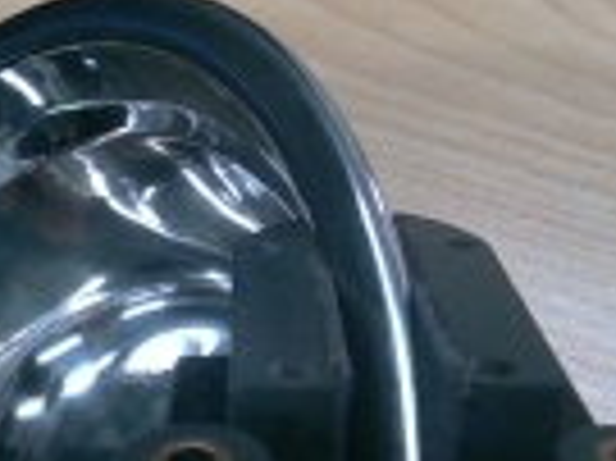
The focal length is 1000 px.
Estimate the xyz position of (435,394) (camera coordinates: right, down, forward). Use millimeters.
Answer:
(10, 13, 81)

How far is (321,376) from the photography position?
78 mm

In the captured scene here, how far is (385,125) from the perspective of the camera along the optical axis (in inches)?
7.15

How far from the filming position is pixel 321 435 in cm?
7.7

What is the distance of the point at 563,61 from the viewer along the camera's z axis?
0.17 meters

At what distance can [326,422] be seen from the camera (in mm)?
77

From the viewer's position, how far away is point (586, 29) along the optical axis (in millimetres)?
171

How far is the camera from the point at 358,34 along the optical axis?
0.20m

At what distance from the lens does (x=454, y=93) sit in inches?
6.99

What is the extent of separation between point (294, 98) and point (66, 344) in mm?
88

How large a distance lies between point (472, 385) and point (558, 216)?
8.6cm

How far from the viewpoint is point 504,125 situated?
0.555 ft

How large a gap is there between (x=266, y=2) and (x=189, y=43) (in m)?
0.09

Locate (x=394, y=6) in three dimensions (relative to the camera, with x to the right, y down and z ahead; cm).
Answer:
(1.7, -4.3, 19.4)

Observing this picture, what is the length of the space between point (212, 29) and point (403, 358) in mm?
53

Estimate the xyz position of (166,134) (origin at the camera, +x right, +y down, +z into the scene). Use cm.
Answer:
(-2.2, -1.5, 15.5)
